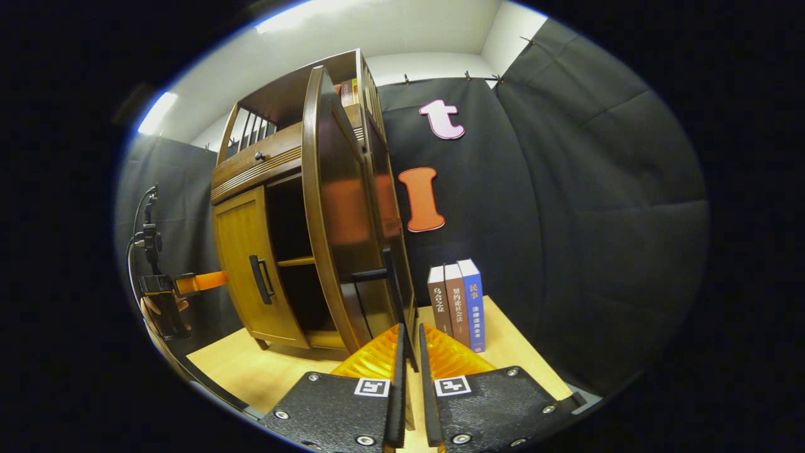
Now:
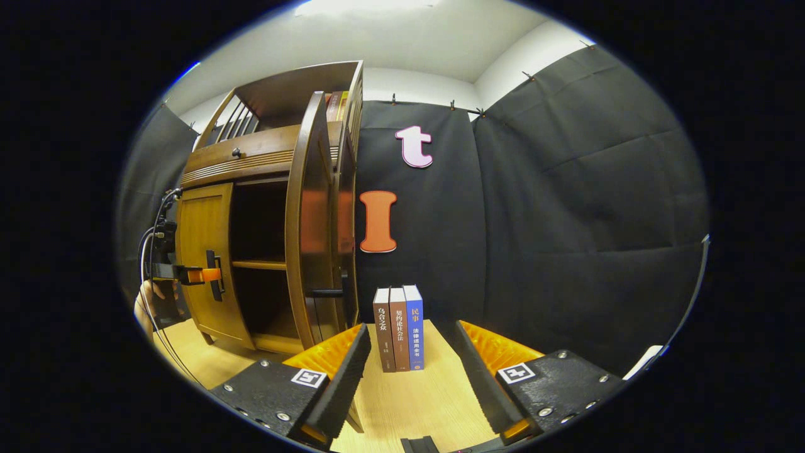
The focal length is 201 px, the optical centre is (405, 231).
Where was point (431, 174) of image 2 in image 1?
[466, 144]
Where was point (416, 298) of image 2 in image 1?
[473, 273]
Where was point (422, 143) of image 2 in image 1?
[449, 115]
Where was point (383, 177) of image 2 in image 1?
[418, 154]
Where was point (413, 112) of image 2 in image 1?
[431, 88]
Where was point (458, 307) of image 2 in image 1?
[517, 278]
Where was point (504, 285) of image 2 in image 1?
[560, 252]
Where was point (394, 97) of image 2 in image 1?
[406, 77]
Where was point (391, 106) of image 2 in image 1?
[406, 86]
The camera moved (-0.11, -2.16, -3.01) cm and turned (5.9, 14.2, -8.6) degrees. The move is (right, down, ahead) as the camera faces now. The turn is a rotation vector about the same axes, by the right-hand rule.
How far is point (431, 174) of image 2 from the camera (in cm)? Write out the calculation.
Same point in image 1: (466, 144)
Lens distortion: too large to triangulate
Depth by eye ≈ 100.6 cm
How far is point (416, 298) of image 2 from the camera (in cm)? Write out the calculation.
Same point in image 1: (473, 273)
Lens distortion: too large to triangulate
Depth by eye ≈ 48.1 cm
